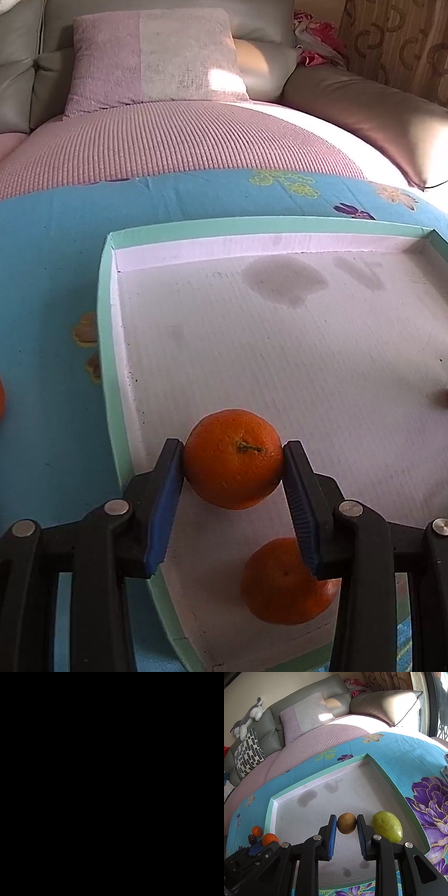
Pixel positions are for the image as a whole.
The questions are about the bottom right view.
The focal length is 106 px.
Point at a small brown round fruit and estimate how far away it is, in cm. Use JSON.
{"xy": [347, 823], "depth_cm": 11.6}
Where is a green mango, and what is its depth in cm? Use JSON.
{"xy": [387, 826], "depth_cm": 12.1}
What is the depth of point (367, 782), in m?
0.22
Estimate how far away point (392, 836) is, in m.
0.12
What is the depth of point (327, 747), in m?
0.41
